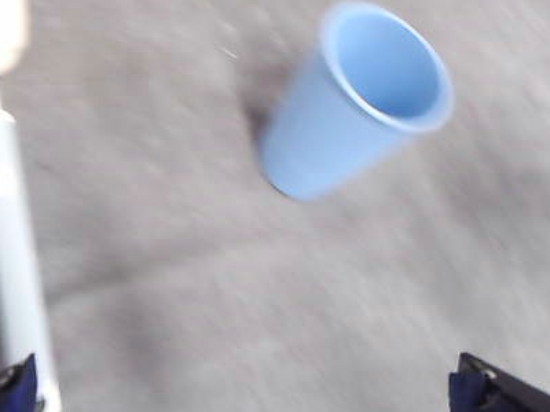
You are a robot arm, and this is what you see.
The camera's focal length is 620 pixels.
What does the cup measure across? 2.9 inches
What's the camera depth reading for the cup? 13.2 inches
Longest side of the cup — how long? 4.6 inches
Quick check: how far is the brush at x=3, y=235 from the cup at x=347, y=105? 7.5 inches
